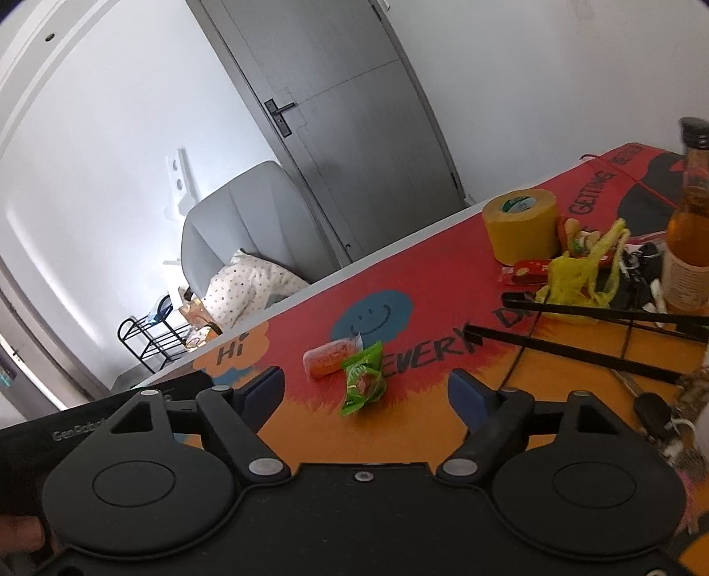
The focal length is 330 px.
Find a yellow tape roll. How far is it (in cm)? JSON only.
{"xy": [520, 220], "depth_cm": 27.9}
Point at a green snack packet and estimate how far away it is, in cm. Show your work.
Position in the image: (363, 368)
Endpoints: (345, 378), (383, 378)
Size in the image = 383 − 345 = 38 px
Physical size ≈ 3.1 cm
Distance from the camera = focal length × physical size ÷ size in the image = 330 × 3.1 ÷ 38 = 26.9 cm
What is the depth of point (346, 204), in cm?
187.2
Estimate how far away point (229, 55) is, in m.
1.329
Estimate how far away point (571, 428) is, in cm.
6.4
